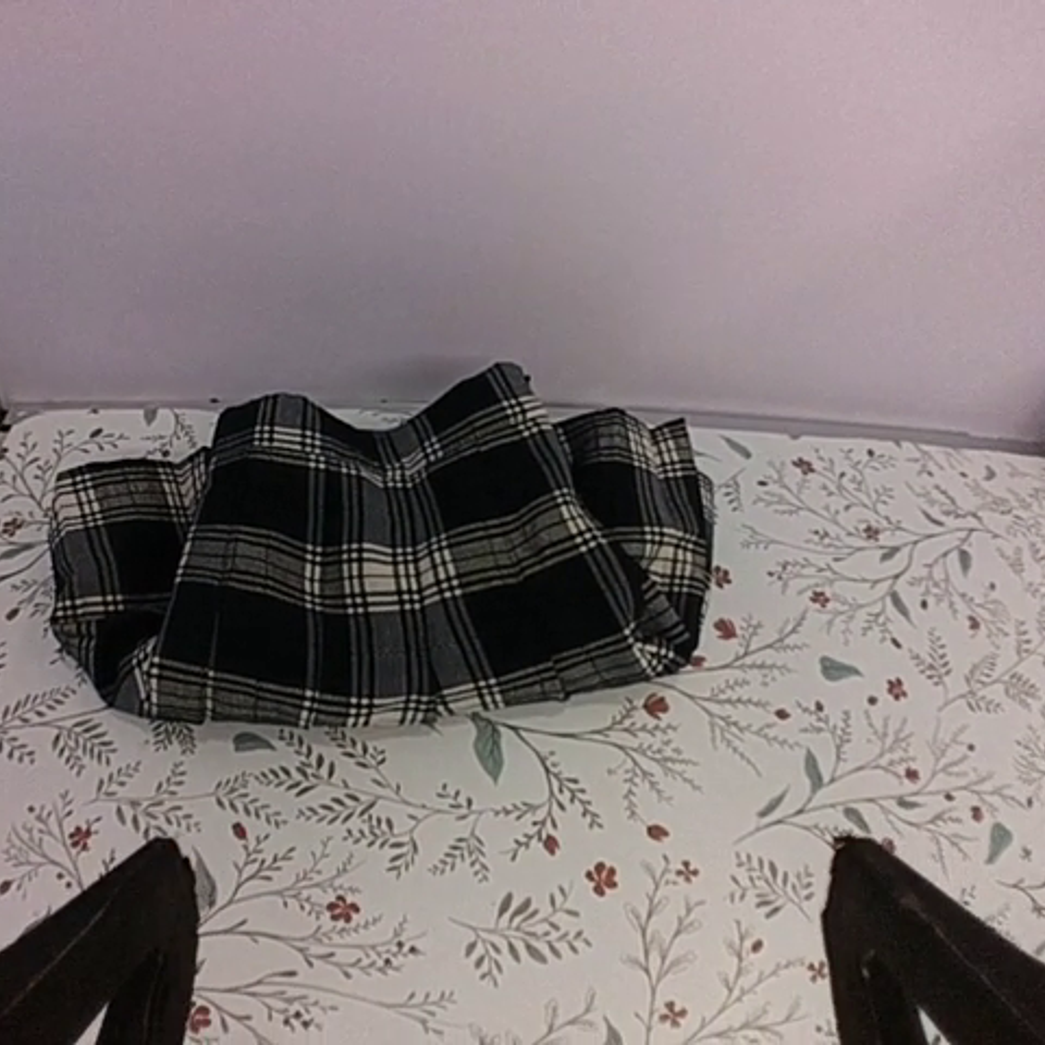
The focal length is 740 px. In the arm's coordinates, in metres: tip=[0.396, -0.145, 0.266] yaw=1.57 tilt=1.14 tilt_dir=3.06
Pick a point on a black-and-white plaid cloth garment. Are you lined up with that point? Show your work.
Black-and-white plaid cloth garment: at (473, 556)
Spot straight below the gripper: (417, 985)
Gap right in the picture ≈ 0.014 m
Gap up in the picture ≈ 0.205 m
Picture right, in the arm's axes = (cos(yaw), sin(yaw)) = (cos(1.57), sin(1.57)) = (0.001, 1.000)
Picture up, in the arm's axes = (-sin(yaw), cos(yaw)) = (-1.000, 0.001)
Move = gap right × picture right + gap up × picture up = 0.014 × (0.001, 1.000) + 0.205 × (-1.000, 0.001) = (-0.205, 0.014) m
Goal = tip + move = (0.396, -0.145) + (-0.205, 0.014) = (0.191, -0.131) m
Distance to move = √((-0.205)² + 0.014²) = 0.205 m
Lined up (within 0.02 m)? 0.205 ≥ 0.02, so no
